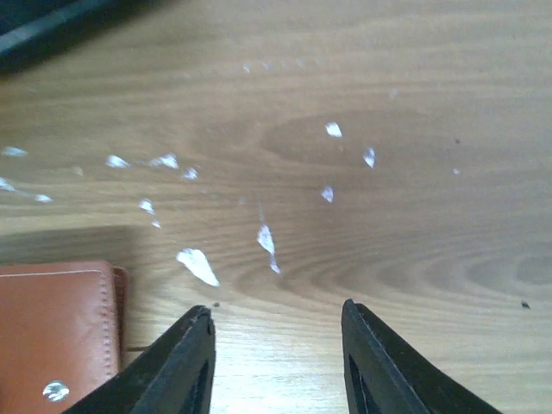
Query: How far are you from the card holder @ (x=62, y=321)? Measure from the fingertips. Round it.
Result: 4 in
